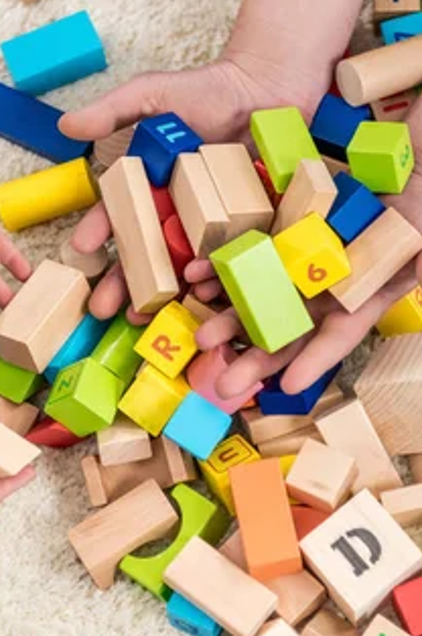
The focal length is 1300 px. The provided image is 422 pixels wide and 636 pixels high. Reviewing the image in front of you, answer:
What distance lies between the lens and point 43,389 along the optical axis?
3.54 ft

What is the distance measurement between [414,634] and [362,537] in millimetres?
81

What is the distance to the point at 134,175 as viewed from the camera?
1.01 m

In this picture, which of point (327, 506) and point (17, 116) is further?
point (17, 116)

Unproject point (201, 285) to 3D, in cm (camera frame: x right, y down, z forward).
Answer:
(-1, -3, 102)

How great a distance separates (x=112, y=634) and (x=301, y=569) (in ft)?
0.49

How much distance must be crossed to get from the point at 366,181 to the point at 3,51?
1.25 ft

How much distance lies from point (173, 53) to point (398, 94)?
0.22 metres

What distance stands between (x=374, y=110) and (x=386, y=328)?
0.66 ft

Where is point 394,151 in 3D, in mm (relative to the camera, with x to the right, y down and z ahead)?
(137, -124, 971)

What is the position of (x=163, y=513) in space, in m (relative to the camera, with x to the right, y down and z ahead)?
(-0.04, 0.15, 0.99)

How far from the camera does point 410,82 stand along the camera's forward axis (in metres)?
1.12

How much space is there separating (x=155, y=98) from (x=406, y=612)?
45cm

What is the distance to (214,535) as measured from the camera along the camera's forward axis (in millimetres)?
1009

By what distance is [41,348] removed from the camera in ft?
3.34

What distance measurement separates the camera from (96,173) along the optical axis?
45.5 inches

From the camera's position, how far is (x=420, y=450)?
101 cm

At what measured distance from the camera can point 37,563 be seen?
1.01 m

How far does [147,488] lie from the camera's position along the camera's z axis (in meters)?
1.00
